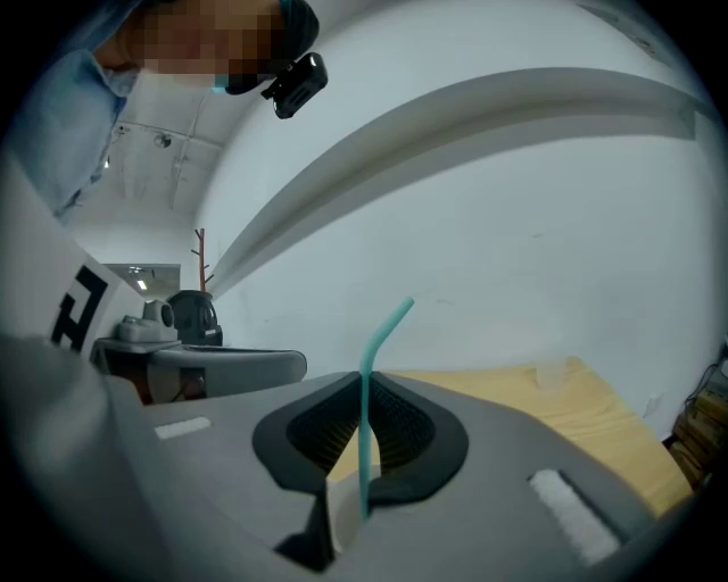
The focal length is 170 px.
Can you tell how far the point at x=266, y=174 is from the camera? -> Roughly 65 cm.
Please report how much more distance separates the camera from the point at x=403, y=189 than from the point at x=470, y=267. -> 8 cm behind.
How do the point at x=350, y=250 and the point at x=239, y=297 compare, which is closer to the camera? -> The point at x=350, y=250 is nearer.
